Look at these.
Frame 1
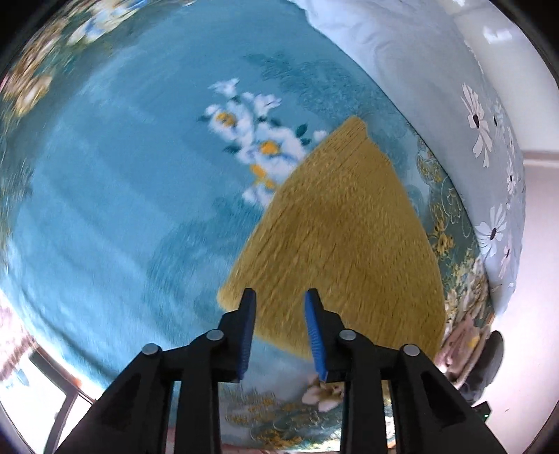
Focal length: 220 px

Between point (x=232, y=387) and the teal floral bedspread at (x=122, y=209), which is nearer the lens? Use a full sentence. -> Of the teal floral bedspread at (x=122, y=209) and point (x=232, y=387), the one in front from the camera's view is the teal floral bedspread at (x=122, y=209).
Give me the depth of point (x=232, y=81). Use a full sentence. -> Relative to the camera, point (x=232, y=81) sits at a depth of 216 millimeters.
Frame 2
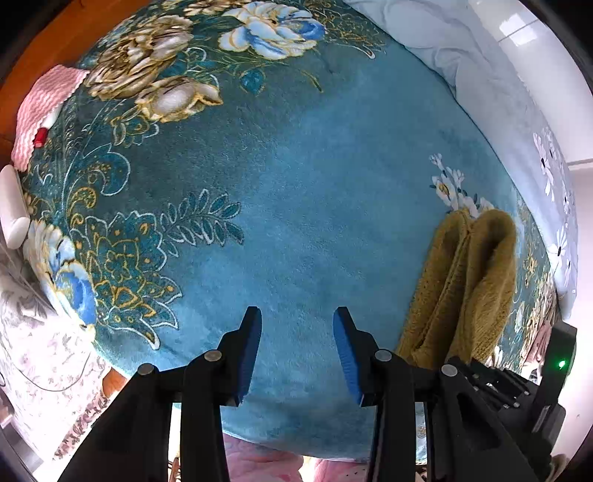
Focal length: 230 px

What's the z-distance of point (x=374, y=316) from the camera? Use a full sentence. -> Point (x=374, y=316) is at a depth of 281 millimeters.
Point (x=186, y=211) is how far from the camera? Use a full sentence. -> The z-distance from the camera to point (x=186, y=211) is 236 millimeters.
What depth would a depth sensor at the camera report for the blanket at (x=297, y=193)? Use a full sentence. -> The blanket at (x=297, y=193) has a depth from the camera of 258 millimeters.
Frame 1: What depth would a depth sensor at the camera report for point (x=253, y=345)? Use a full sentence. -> The camera sees point (x=253, y=345) at a depth of 277 millimeters.
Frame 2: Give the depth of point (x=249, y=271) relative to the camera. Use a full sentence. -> By my estimate, point (x=249, y=271) is 251 millimeters from the camera.
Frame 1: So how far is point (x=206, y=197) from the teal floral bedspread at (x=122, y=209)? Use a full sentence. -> Taking depth into account, point (x=206, y=197) and the teal floral bedspread at (x=122, y=209) are 110 millimeters apart.
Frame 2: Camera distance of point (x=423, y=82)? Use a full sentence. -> Relative to the camera, point (x=423, y=82) sits at a depth of 291 millimeters.
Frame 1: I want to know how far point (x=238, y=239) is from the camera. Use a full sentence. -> The distance from the camera to point (x=238, y=239) is 251 millimeters.
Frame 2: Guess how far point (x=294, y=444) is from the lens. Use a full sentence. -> The camera is separated from point (x=294, y=444) by 262 millimeters.
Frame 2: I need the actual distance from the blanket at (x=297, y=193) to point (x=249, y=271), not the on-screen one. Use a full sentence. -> The straight-line distance between the blanket at (x=297, y=193) and point (x=249, y=271) is 105 millimeters.
